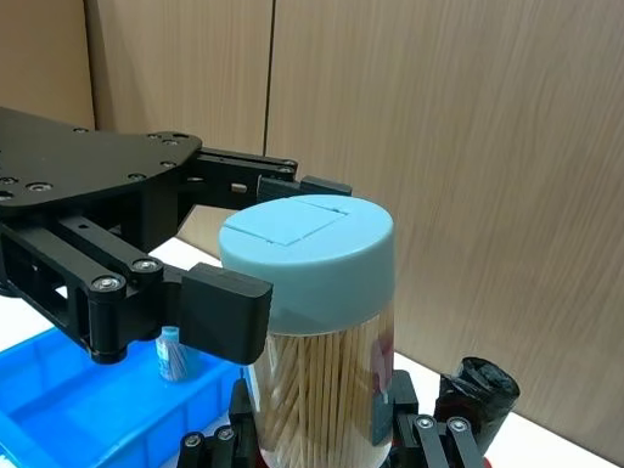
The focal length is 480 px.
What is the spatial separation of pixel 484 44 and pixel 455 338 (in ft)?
1.086

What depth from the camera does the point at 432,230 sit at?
0.555 m

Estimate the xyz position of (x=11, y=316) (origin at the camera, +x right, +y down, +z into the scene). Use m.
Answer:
(-0.387, 0.107, 0.610)

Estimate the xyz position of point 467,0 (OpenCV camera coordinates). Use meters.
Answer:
(0.149, -0.224, 0.461)

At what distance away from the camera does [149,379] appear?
1.745ft

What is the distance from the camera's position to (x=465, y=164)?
1.669ft

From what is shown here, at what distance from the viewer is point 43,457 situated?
354mm

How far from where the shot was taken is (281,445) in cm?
13.2

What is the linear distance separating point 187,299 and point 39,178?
0.058m

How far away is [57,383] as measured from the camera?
0.499 metres

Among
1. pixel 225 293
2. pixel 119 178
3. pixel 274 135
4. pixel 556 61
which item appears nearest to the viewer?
pixel 225 293

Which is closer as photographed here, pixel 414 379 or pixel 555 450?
pixel 555 450

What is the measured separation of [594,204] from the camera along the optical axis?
0.447 meters

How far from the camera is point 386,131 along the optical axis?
21.79 inches

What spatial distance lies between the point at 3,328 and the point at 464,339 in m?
0.566

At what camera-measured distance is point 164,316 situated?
110 mm

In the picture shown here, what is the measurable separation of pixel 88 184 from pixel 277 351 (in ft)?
0.223

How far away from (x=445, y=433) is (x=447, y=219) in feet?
1.390

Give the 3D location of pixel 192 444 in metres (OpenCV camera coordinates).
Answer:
(-0.034, 0.060, 0.135)

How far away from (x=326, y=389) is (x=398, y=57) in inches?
18.49

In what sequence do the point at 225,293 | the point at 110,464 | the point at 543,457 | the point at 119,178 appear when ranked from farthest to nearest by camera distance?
the point at 543,457
the point at 110,464
the point at 119,178
the point at 225,293

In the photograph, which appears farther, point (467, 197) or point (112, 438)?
point (467, 197)

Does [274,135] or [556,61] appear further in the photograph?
[274,135]
